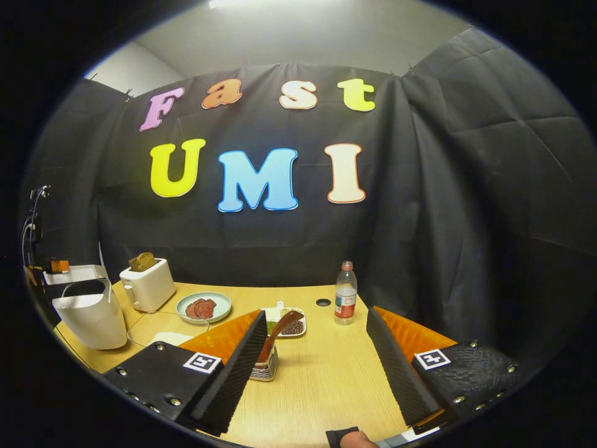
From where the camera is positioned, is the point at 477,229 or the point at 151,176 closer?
the point at 477,229

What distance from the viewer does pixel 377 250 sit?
0.895m

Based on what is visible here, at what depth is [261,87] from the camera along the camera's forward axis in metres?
0.824

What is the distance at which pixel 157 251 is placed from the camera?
815 millimetres

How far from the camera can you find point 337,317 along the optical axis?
1.786 ft

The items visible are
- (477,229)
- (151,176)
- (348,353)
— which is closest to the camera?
(348,353)

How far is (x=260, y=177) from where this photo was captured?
2.834 ft

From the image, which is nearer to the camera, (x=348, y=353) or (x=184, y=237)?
(x=348, y=353)

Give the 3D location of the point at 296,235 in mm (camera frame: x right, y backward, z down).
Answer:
(-10, -895, 58)

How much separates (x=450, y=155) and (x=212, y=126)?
1091mm

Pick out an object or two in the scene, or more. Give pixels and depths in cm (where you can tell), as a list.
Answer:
- toaster (147, 282): 53.9 cm
- divided dish (288, 325)
- bottle (346, 294): 52.6 cm
- chopstick holder (263, 372): 30.1 cm

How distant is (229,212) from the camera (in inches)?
34.13

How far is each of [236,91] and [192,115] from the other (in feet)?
0.901

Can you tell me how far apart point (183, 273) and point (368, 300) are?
941 mm

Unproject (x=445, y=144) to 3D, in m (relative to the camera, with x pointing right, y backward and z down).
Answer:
(0.608, -0.611, -0.390)

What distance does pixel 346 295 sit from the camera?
52.6 centimetres

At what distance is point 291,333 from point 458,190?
0.819 meters

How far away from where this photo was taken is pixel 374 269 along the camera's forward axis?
0.904 meters
